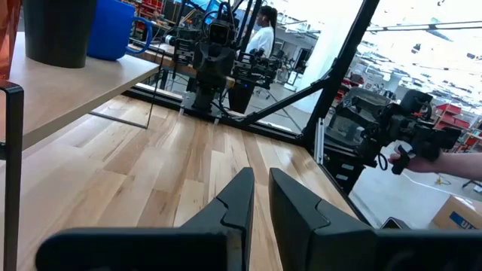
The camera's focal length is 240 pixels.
distance from fingertips to the blue mug (centimeters) = 39
gripper lateral delta to the black cup (centimeters; positive means right) = -22
hand-cam up/down offset from the tool axis to the black cup (centimeters; positive means up) = 9
lens-to-black cup distance (centimeters) = 27
